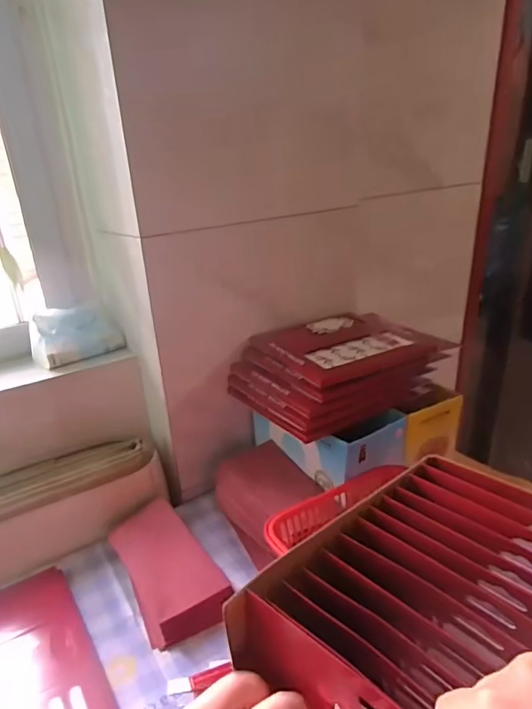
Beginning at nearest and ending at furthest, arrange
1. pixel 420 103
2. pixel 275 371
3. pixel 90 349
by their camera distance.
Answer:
pixel 275 371, pixel 90 349, pixel 420 103

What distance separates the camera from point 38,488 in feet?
1.98

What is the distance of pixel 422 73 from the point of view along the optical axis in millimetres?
1023

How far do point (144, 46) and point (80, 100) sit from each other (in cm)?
16.5

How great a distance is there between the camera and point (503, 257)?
5.165ft

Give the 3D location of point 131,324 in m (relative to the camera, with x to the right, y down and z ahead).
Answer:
(-0.211, -0.045, 0.720)

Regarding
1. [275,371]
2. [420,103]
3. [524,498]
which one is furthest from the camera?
[420,103]

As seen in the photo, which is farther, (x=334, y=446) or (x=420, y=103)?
(x=420, y=103)

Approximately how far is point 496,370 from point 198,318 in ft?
3.74

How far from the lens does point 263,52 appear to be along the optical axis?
641 millimetres

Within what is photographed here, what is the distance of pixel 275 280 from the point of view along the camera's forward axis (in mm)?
726

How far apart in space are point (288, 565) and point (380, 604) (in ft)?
0.20

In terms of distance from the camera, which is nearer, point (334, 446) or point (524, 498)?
point (524, 498)

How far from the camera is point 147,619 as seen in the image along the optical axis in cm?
51.0

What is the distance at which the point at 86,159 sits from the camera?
27.90 inches

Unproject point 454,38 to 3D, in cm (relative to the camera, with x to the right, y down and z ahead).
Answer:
(36.3, -61.3, 99.6)

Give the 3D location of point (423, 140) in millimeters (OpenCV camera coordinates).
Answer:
(334, -458, 1079)

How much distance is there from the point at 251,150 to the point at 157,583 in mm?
578

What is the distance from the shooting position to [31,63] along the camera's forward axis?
0.68m

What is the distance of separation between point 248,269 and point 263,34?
11.54 inches

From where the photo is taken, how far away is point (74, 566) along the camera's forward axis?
0.60m

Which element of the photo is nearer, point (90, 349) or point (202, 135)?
point (202, 135)

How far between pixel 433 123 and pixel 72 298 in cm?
83.3
